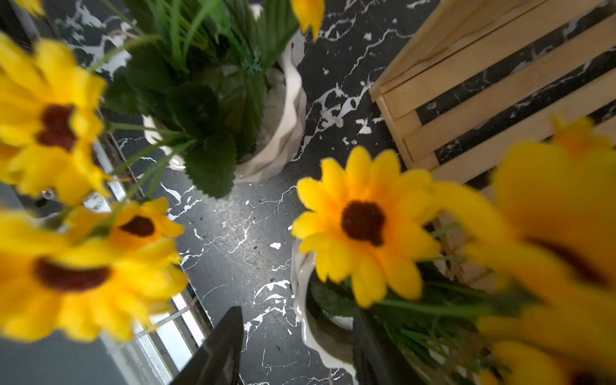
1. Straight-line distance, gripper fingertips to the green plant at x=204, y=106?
approximately 104 mm
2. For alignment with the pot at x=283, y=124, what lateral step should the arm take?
9 mm left
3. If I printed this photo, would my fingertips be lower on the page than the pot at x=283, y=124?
yes
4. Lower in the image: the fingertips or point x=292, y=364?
point x=292, y=364
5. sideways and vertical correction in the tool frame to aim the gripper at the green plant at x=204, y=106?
48 mm left; 77 mm up
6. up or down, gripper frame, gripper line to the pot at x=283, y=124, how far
69 mm up
